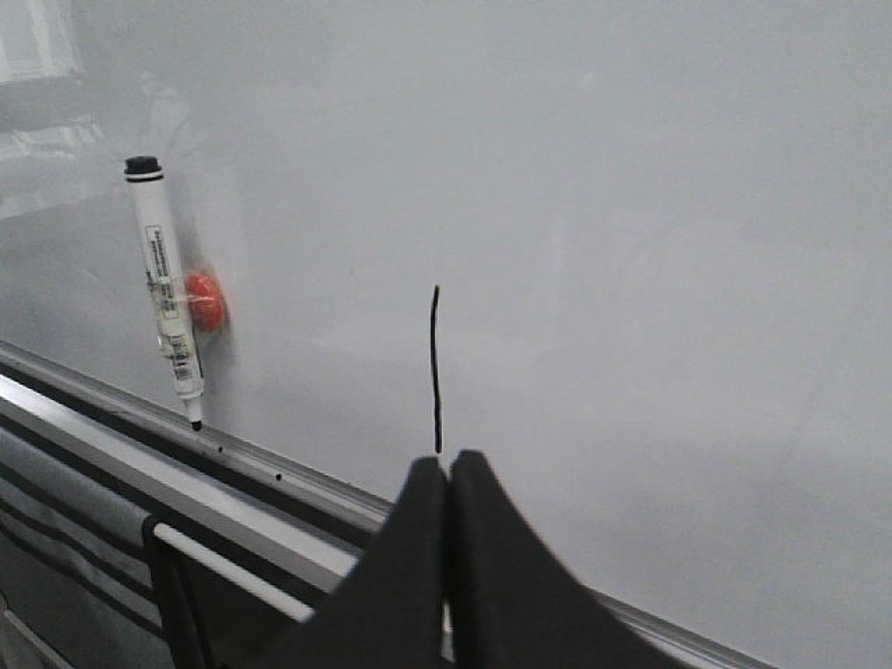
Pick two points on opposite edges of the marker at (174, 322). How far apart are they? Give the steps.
True size ≈ 13.9 cm
Edge pixels: (141, 157), (196, 430)
Apparent size = √((196 − 141)² + (430 − 157)²) = 278 px
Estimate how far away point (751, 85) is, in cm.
17.0
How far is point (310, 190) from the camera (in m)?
0.272
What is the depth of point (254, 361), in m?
0.338
